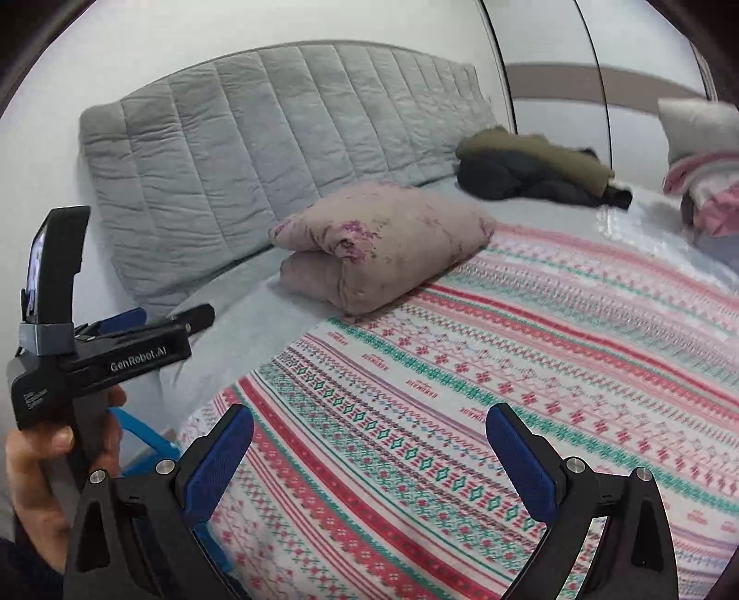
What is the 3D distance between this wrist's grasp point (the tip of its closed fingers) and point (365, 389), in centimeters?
19.7

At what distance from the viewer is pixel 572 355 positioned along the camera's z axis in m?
0.28

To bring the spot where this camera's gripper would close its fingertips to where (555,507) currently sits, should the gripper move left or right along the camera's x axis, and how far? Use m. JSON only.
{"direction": "right", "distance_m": 0.049}

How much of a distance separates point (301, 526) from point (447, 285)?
39.2 cm

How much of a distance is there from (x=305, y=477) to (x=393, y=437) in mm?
97

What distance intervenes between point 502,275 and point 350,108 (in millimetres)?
640

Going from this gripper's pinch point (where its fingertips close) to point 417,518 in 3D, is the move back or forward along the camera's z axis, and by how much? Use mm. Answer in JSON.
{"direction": "forward", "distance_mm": 69}

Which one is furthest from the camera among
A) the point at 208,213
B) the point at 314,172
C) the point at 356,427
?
the point at 314,172

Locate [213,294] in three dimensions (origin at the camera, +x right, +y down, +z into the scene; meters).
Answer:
(-0.356, -0.063, 0.571)

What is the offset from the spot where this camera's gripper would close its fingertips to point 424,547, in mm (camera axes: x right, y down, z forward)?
(42, 147, 48)

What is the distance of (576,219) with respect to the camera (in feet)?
1.79

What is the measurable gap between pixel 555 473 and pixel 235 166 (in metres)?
0.72

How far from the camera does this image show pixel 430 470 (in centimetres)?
23.1

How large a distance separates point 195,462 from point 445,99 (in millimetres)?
1244

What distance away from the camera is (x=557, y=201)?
0.64 metres

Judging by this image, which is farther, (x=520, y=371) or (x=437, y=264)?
(x=437, y=264)

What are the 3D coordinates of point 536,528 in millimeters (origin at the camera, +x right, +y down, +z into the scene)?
(139, 173, 162)

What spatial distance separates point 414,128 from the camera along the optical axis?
30.88 inches

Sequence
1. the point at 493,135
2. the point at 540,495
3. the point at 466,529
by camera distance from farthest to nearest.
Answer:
the point at 493,135, the point at 466,529, the point at 540,495

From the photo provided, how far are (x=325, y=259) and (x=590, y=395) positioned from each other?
405 mm

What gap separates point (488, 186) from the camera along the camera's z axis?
2.436ft

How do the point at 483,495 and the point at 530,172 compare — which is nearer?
the point at 483,495

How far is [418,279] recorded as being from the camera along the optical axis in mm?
423

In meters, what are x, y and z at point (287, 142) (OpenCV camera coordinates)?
(-0.207, -0.445, 0.581)

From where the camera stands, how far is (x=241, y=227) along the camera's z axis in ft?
1.93

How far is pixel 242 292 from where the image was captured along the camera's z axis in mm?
574
